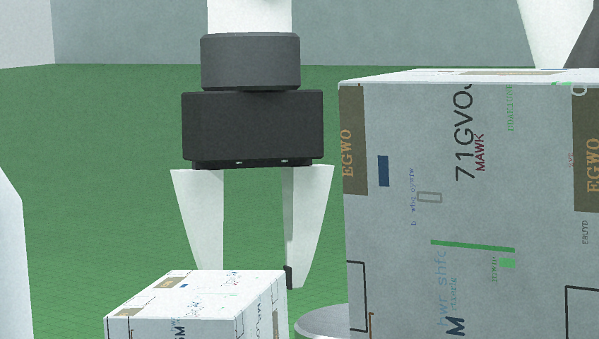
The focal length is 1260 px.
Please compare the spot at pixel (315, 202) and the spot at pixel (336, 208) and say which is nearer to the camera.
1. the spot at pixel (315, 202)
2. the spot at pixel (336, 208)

1.

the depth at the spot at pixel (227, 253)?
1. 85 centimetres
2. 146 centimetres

2.

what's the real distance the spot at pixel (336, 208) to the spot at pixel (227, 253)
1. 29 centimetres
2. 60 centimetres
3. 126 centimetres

1.

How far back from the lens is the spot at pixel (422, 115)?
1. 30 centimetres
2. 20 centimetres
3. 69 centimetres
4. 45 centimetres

4.

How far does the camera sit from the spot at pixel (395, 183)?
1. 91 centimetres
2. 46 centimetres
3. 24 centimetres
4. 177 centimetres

2.

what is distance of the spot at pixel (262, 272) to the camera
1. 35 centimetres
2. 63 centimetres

2.

